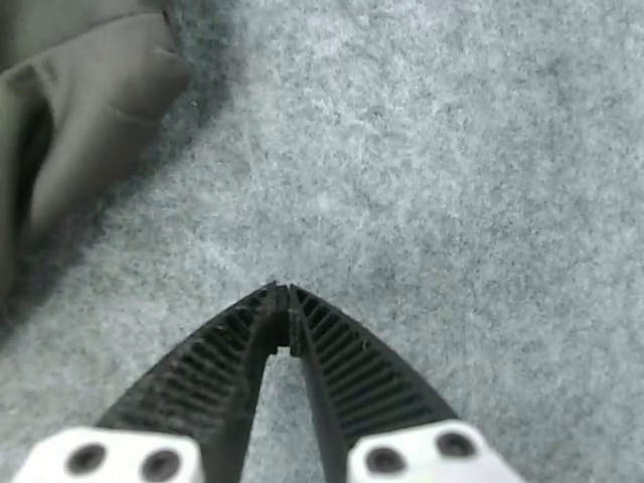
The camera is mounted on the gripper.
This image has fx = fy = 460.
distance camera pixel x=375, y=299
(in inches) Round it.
about 6 in
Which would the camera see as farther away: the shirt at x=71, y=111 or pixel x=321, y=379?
the shirt at x=71, y=111
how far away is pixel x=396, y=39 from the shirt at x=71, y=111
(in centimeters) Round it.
about 11 cm
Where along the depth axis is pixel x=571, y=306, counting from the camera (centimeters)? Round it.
about 16 cm
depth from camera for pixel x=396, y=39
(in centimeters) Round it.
about 16 cm
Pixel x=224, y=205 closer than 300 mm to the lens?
yes
